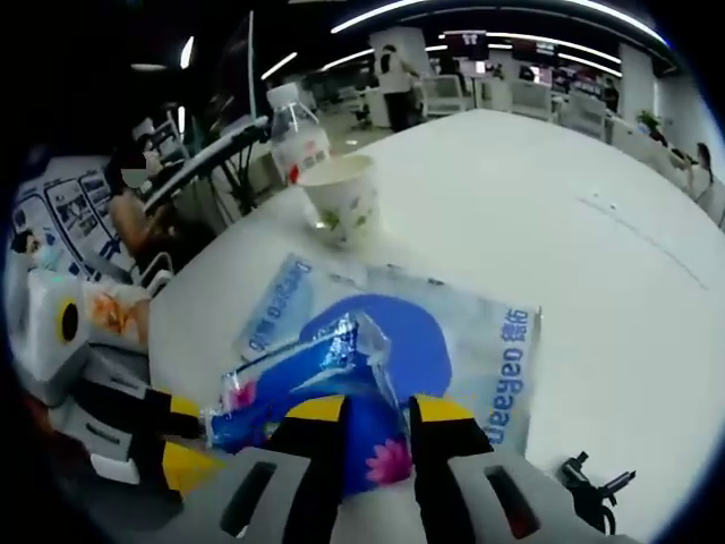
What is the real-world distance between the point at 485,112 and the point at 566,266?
84.6 centimetres

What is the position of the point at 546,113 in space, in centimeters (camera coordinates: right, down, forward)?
(165.1, -161.2, 139.5)

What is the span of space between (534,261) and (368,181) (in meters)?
0.166

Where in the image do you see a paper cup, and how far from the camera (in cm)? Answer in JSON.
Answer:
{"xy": [343, 202], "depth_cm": 19.4}

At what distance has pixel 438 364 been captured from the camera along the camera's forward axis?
5.46 inches

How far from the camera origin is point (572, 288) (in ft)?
0.514

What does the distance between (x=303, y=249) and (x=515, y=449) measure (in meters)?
0.267

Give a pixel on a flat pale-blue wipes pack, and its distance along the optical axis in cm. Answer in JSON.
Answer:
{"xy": [487, 351], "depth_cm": 13.2}

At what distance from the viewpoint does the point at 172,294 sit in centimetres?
28.6

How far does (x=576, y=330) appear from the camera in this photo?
134mm

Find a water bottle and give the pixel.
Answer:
(297,142)

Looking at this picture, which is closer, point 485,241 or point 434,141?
point 485,241

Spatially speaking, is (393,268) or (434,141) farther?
(434,141)

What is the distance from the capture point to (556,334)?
0.452 feet

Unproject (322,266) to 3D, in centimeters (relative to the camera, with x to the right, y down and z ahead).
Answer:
(-4.6, -1.4, 21.2)

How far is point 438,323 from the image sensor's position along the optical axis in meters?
0.157

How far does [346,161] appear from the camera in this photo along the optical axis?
0.720 ft

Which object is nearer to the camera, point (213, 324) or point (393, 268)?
point (393, 268)

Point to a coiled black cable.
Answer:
[588, 495]

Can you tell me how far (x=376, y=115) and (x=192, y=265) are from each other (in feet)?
11.660

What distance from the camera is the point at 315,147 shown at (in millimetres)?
215
